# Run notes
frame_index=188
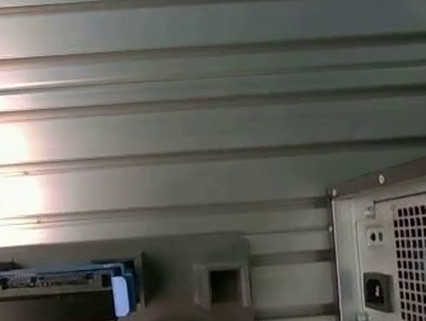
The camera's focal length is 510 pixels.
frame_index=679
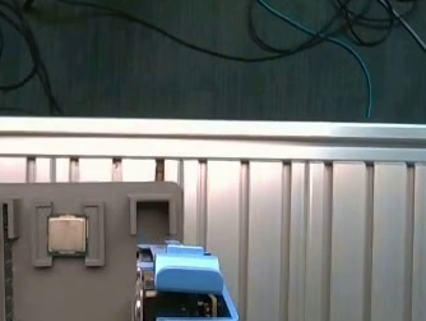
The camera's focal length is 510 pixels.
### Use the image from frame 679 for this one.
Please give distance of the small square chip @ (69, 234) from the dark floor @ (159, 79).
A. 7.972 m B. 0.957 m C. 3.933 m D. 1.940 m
B

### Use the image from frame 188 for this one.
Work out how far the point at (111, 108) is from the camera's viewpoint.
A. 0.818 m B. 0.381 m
B

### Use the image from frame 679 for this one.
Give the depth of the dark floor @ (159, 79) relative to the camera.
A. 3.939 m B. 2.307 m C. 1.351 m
C

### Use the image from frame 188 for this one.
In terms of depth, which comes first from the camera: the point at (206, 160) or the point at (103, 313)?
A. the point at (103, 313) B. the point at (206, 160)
A

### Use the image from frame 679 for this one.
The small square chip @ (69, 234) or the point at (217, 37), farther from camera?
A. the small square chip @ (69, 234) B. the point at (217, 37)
B

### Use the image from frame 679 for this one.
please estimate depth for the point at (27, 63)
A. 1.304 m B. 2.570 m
A

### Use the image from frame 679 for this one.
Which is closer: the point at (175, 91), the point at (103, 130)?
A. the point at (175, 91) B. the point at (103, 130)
B

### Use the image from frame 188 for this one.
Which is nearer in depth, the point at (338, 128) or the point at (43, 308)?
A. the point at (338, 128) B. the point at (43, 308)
B

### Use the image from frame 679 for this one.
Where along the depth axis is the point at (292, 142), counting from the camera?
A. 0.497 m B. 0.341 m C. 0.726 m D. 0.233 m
A

